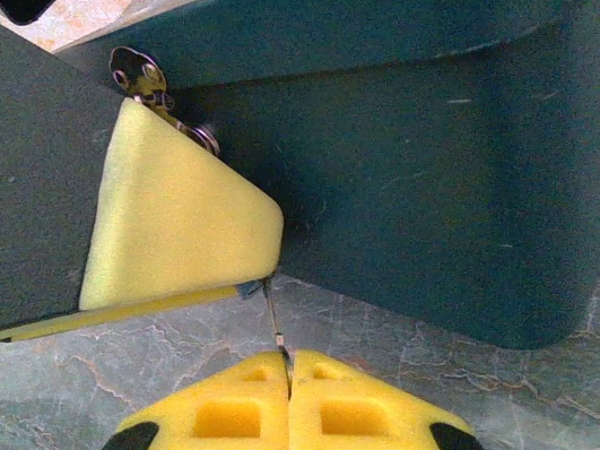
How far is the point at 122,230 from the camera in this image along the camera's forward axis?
6.9cm

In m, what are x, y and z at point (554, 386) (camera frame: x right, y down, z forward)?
(0.070, 0.044, 0.124)

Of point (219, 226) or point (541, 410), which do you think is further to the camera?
point (541, 410)

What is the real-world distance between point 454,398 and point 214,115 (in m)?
0.109

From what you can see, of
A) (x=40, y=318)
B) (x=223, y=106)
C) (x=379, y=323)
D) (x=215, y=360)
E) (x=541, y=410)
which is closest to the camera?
(x=40, y=318)

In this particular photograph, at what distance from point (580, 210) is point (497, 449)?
0.085 meters

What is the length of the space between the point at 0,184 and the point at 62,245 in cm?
1.3

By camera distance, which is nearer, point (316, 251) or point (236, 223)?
point (236, 223)

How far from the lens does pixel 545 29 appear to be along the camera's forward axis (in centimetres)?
5.2

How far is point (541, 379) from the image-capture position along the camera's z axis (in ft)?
0.414

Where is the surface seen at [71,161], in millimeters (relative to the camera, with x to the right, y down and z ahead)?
(-37, -10, 69)

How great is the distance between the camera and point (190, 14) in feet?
0.250

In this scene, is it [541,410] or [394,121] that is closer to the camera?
[394,121]

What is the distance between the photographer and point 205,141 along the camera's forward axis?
0.104 metres

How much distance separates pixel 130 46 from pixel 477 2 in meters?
0.077

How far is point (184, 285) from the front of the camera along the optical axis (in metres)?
0.077

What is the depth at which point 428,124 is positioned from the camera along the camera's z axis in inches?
2.53

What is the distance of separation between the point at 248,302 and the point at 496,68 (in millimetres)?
166

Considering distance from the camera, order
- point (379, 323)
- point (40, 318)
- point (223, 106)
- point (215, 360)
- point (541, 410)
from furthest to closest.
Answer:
point (215, 360) → point (379, 323) → point (541, 410) → point (223, 106) → point (40, 318)

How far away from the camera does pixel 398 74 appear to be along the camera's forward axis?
2.42 inches

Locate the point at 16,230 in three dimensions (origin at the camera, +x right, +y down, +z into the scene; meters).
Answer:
(-0.043, 0.001, 0.066)

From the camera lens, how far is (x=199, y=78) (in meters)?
0.089
